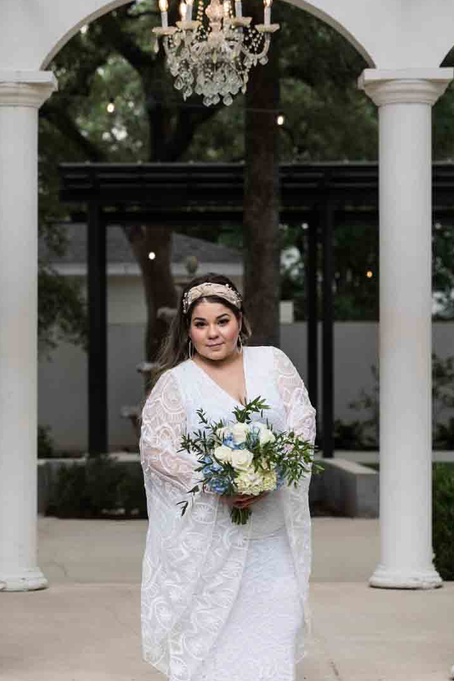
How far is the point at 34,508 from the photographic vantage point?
10730 mm

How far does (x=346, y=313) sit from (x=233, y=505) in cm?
2860

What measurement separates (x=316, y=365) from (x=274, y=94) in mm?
4606

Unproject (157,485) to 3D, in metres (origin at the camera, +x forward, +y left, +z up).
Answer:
(6.76, 0.29, -0.59)

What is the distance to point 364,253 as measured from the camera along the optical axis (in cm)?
3408

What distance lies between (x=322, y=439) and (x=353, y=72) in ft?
15.9

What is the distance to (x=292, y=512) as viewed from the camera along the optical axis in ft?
22.2

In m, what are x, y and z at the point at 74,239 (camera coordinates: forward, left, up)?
(33.13, 3.09, 2.03)

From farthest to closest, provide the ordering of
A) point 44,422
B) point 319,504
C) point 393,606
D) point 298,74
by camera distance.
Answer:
point 44,422 > point 298,74 > point 319,504 > point 393,606

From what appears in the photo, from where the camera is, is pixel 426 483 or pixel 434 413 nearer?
pixel 426 483

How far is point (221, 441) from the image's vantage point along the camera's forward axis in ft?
21.0

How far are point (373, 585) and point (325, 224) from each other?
10191mm

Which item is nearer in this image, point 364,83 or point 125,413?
point 364,83

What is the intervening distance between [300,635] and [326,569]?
5924 millimetres

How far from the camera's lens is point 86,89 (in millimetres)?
24625

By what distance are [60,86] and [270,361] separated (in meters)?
18.6

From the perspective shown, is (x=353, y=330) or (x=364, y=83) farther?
(x=353, y=330)

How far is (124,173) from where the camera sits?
20.3m

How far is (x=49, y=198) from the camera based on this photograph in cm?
2085

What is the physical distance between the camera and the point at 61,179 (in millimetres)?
20448

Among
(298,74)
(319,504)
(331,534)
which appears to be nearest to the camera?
(331,534)

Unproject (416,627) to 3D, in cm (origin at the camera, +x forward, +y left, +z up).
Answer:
(876, -100, -152)

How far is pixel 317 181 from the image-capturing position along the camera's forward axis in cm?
2026
